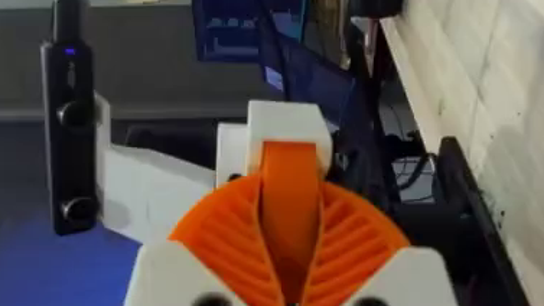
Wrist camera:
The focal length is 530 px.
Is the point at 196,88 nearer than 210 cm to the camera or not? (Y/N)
N
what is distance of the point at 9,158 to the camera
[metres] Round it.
2.94 m
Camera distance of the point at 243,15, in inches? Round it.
66 in
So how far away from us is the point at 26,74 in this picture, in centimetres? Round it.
307 cm
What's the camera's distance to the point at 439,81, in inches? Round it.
21 in
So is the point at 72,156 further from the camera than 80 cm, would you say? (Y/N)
N
